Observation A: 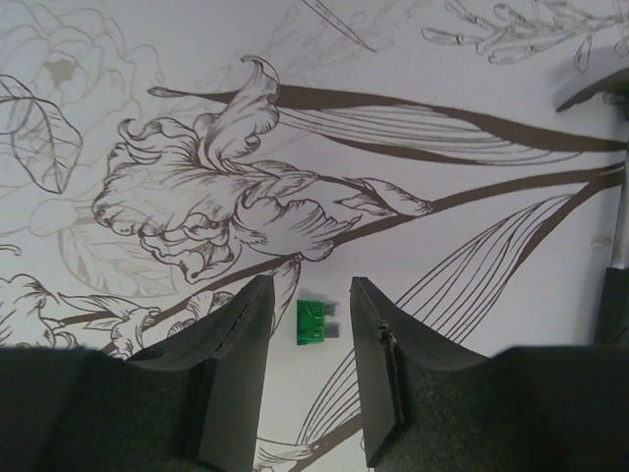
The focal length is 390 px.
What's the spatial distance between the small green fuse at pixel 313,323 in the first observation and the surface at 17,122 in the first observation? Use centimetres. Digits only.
15.5
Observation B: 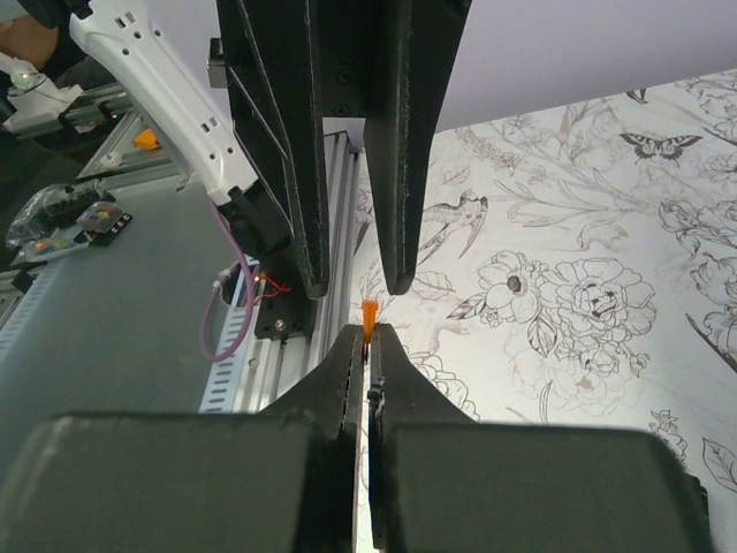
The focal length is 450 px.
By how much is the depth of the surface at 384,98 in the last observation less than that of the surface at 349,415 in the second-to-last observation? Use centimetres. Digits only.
2.8
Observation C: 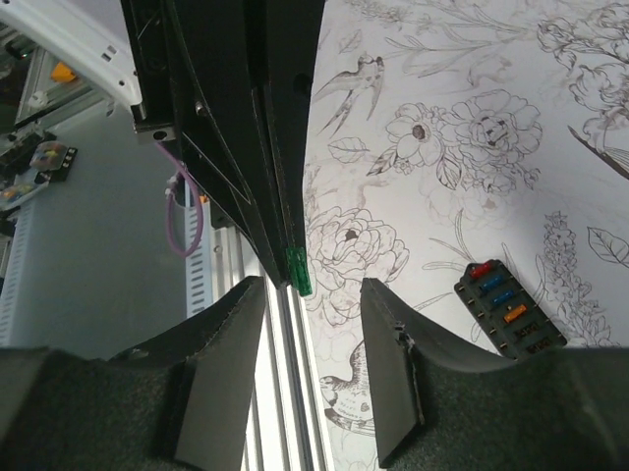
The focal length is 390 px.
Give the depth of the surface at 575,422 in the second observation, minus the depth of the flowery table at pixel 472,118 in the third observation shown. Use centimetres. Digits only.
-7.6
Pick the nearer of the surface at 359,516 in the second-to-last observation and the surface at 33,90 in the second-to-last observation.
surface at 359,516 in the second-to-last observation
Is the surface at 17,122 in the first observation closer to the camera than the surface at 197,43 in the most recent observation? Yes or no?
No
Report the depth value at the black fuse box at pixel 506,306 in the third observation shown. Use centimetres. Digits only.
33.9
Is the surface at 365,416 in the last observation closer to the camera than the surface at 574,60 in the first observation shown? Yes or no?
No
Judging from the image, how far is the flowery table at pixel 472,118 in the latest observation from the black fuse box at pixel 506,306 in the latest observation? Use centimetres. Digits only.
23.4
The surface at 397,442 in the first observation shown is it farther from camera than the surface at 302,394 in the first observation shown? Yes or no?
No
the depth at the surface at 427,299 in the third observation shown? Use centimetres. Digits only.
39.5
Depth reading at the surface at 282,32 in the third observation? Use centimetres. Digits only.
13.0
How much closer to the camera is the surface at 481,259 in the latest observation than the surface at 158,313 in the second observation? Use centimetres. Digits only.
20.8
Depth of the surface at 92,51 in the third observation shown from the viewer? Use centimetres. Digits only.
37.6
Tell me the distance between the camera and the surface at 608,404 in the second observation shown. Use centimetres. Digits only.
38.1
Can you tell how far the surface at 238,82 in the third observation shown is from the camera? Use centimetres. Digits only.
13.3
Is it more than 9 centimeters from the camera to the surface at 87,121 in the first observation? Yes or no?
Yes
